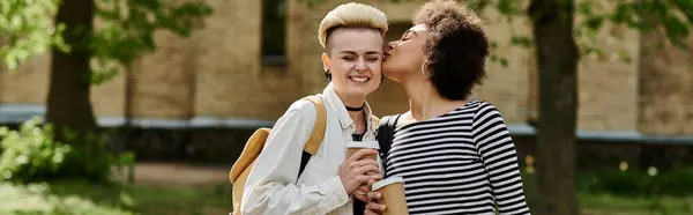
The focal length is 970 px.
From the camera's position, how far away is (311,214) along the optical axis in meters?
3.37

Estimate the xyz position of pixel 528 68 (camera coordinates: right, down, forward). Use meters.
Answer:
(3.91, -0.83, 20.86)

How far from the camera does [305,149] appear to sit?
340 cm

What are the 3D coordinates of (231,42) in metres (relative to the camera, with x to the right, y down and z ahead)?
(-2.85, -1.62, 24.09)

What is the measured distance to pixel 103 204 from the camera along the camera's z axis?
13820 mm

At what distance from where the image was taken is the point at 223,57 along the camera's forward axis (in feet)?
79.4

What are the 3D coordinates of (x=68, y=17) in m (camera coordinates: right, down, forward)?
(-4.71, -1.52, 16.47)

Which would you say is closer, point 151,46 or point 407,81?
point 407,81

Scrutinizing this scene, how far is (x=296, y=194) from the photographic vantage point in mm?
3355

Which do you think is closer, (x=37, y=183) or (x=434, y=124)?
(x=434, y=124)

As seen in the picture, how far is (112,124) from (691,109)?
13940 millimetres

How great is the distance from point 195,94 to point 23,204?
36.5 feet

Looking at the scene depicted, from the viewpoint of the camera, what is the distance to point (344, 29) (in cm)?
347

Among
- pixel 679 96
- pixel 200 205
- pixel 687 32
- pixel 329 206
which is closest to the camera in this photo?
pixel 329 206

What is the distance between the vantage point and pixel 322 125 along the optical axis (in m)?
3.42

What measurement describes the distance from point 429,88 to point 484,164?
1.22 ft

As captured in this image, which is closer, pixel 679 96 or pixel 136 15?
pixel 136 15

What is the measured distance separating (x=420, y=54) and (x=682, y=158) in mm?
17664

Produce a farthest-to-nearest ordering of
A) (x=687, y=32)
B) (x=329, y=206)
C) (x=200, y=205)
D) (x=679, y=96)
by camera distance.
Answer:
1. (x=679, y=96)
2. (x=200, y=205)
3. (x=687, y=32)
4. (x=329, y=206)

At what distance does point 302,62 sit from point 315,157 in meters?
19.8

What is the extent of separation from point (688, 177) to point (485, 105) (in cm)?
1556

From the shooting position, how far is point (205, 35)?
2439 centimetres

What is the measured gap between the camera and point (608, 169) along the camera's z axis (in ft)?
64.7
